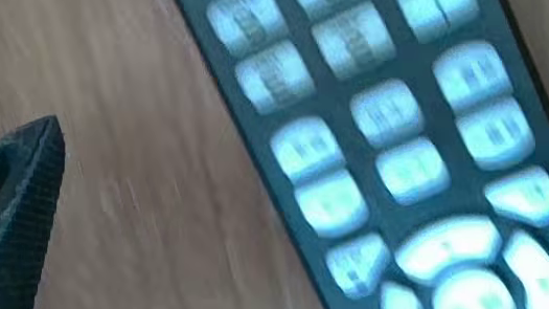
The actual distance between pixel column 513, row 158 and the black remote at column 376, row 123 is close to 0.02 m.
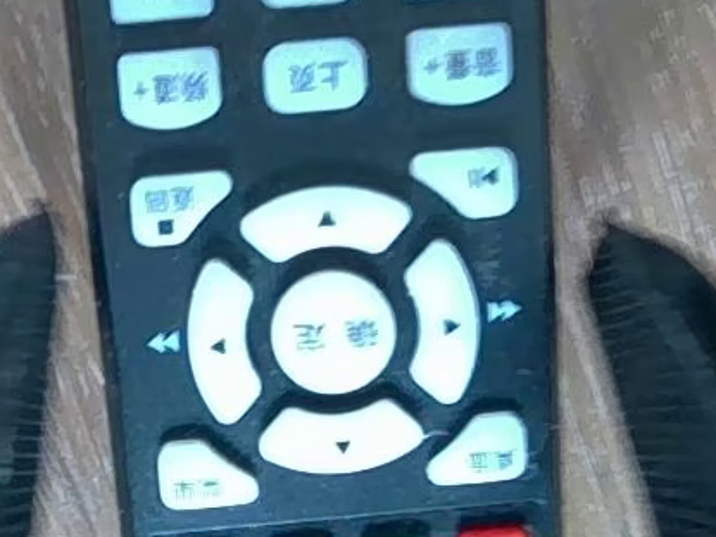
The actual distance between pixel column 218, row 301 and pixel column 711, row 71 is close to 0.08 m.
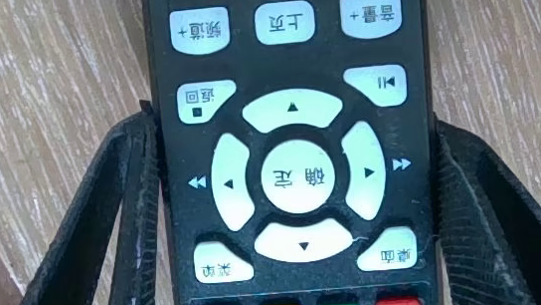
The actual distance between pixel column 122, row 108 and pixel column 339, row 123 is close to 0.05 m.
